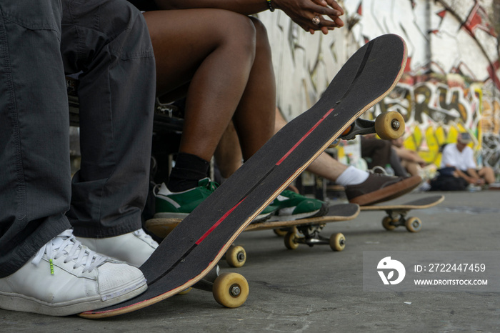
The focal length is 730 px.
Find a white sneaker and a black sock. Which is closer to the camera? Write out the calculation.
White sneaker: pixel (124, 246), depth ≈ 134.3 cm
Black sock: pixel (187, 172), depth ≈ 162.3 cm
Depths: 134.3 < 162.3
Answer: white sneaker
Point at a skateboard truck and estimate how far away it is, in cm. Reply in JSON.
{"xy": [377, 126], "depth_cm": 156.9}
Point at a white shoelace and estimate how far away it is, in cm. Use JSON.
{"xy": [71, 251], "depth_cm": 120.8}
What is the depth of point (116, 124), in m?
1.33
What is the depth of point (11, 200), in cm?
116.8
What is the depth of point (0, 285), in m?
1.21
